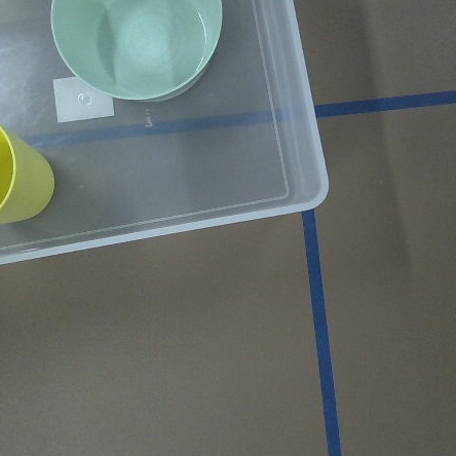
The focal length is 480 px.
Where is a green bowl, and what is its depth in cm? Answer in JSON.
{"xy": [139, 35], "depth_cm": 37.7}
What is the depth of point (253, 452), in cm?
36.7
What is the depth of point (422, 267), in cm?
37.1
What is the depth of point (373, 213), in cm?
37.2
